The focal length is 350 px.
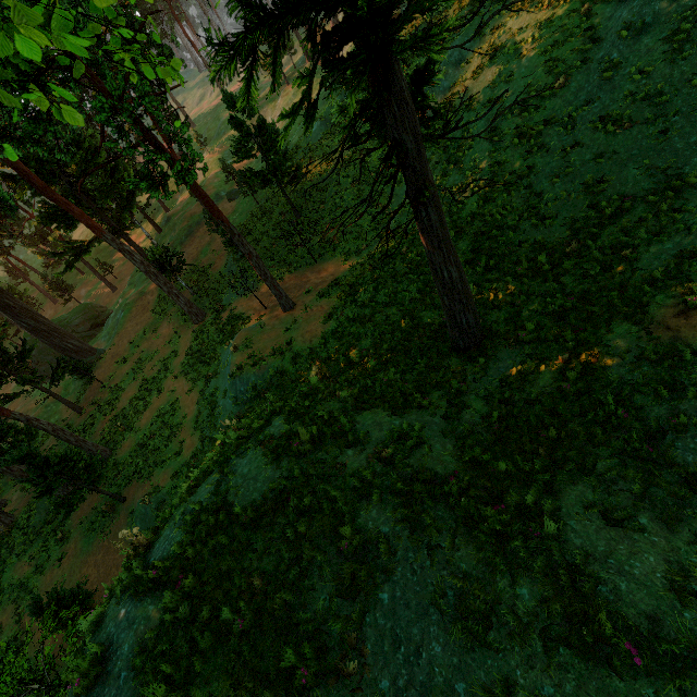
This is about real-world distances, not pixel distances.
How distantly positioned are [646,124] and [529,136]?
4.02m

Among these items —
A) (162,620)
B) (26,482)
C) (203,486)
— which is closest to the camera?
(162,620)

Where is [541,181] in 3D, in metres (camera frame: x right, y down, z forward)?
(7.03, -6.08, 12.67)

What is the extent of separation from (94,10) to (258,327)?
17923mm

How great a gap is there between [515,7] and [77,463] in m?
31.3

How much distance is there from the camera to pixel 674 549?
449 cm

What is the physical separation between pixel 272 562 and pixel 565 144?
1568cm

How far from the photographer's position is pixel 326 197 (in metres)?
26.3

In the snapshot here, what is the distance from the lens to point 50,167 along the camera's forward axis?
26641 millimetres

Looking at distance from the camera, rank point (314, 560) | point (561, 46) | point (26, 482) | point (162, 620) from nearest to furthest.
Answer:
1. point (314, 560)
2. point (162, 620)
3. point (561, 46)
4. point (26, 482)

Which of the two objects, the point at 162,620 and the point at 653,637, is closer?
the point at 653,637

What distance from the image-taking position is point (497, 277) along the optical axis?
40.2 ft

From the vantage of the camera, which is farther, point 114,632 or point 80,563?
point 80,563

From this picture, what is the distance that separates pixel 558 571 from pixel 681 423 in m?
3.67

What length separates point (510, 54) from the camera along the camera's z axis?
1586cm

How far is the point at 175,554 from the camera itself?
6.96m

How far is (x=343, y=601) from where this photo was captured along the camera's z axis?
5055 millimetres

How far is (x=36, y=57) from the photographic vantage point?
1768 mm

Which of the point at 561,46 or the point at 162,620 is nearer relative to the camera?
the point at 162,620

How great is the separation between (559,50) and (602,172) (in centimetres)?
676

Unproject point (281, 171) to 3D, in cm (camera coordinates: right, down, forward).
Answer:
(-451, -1192, 2347)

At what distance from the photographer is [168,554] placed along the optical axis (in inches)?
287

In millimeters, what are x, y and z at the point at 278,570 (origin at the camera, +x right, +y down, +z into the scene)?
(-1171, 3694, 5809)
